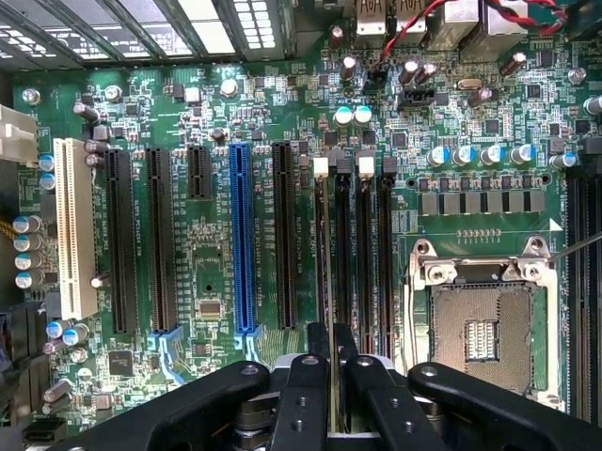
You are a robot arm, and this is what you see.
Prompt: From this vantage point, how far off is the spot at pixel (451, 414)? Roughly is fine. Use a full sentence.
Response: Measured from the camera, the spot at pixel (451, 414) is 10 cm away.

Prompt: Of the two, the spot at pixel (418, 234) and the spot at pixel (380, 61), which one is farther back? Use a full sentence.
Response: Given the spot at pixel (418, 234) and the spot at pixel (380, 61), the farther one from the lens is the spot at pixel (418, 234).

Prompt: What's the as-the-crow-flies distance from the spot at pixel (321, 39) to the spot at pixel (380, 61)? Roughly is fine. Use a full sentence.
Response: The straight-line distance between the spot at pixel (321, 39) and the spot at pixel (380, 61) is 4 cm.

